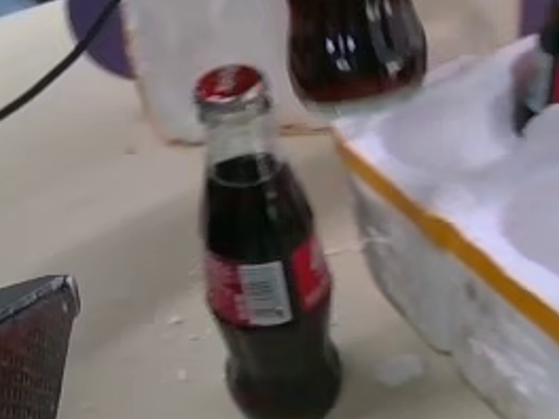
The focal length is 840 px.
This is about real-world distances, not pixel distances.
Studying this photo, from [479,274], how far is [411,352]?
0.101 metres

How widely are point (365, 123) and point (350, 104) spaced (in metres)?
0.062

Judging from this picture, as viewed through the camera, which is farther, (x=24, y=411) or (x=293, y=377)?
(x=293, y=377)

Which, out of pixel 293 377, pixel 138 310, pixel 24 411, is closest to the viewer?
pixel 24 411

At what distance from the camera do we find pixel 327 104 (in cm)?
35.6

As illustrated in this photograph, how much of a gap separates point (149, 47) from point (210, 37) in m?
0.041

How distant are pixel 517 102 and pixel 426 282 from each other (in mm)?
106

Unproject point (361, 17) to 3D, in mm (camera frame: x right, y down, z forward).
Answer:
(31, -74, 331)

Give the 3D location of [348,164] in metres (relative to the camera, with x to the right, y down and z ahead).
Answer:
(0.033, -0.021, 0.404)

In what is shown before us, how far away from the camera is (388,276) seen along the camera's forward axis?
0.424 metres

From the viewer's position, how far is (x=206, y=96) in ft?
1.013

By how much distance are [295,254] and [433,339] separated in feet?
0.353

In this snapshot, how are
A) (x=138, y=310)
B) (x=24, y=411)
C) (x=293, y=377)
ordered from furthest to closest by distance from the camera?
1. (x=138, y=310)
2. (x=293, y=377)
3. (x=24, y=411)

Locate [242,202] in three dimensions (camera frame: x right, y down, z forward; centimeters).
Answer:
(-1.5, -0.3, 32.5)

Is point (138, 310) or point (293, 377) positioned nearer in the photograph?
point (293, 377)

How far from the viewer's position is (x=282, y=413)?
1.249ft

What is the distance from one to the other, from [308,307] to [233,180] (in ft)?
0.216

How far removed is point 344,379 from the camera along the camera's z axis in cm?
41.5

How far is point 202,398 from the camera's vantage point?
0.417 meters

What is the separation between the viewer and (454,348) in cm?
38.9

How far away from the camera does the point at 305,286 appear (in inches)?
13.61

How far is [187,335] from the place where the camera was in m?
0.451
